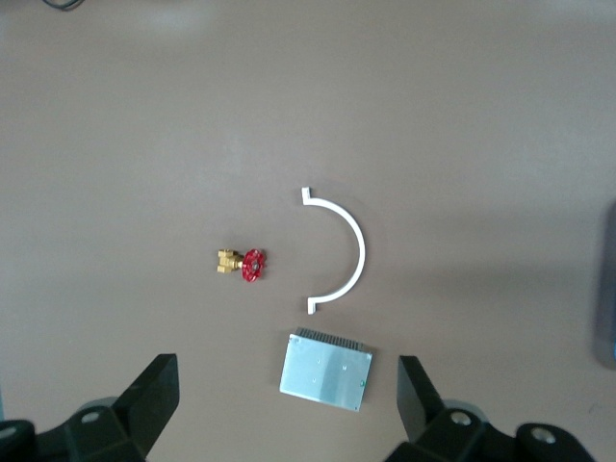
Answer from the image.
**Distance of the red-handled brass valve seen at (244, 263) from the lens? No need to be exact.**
58 cm.

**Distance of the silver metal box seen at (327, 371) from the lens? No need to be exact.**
58 cm.

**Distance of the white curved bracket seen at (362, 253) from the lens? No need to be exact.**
57 cm.

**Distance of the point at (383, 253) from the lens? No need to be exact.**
58 cm.

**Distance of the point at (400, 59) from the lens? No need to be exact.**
55 cm.

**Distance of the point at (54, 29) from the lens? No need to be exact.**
62 cm.

